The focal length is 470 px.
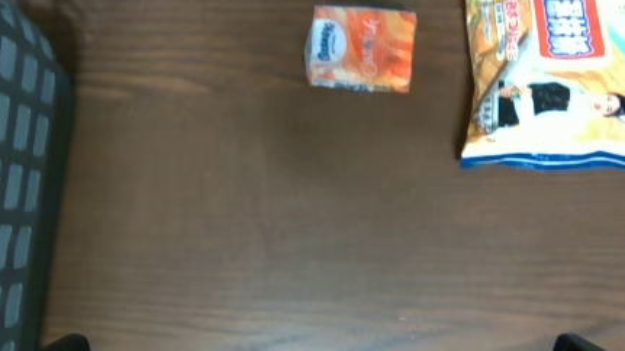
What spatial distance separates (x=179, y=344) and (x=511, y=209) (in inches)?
10.03

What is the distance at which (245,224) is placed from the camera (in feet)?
1.12

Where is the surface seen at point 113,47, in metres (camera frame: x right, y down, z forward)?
(-0.153, -0.099, 0.367)

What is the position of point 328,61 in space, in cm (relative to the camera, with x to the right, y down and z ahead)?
(1.1, -7.8, 32.8)

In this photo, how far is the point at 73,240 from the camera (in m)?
0.35

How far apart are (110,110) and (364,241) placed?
0.704ft

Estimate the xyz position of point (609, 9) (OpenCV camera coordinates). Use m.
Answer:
(0.199, -0.111, 0.315)

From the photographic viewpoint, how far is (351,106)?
0.35m

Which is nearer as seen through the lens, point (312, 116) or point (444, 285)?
point (444, 285)

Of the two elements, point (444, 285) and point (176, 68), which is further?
point (176, 68)

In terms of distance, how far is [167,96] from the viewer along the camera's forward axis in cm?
35.9

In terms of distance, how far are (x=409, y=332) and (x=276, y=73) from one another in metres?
0.21

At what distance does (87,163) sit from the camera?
0.35 metres

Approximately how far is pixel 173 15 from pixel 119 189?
0.14m

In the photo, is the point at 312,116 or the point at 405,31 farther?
the point at 312,116

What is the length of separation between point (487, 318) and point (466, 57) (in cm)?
18.9

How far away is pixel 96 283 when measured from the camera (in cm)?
34.0

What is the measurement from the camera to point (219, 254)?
13.34 inches

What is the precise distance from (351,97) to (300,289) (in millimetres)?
144

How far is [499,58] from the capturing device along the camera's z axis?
0.32 m

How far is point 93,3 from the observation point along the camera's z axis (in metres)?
0.37
